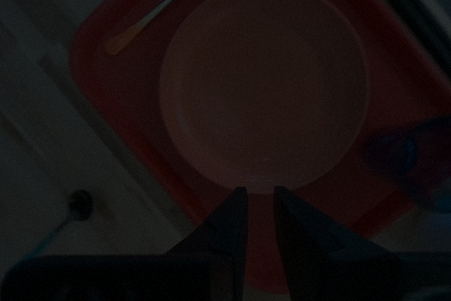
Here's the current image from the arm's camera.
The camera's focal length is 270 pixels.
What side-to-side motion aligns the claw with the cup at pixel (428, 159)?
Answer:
Right 22cm
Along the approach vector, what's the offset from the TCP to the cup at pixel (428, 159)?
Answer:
21cm
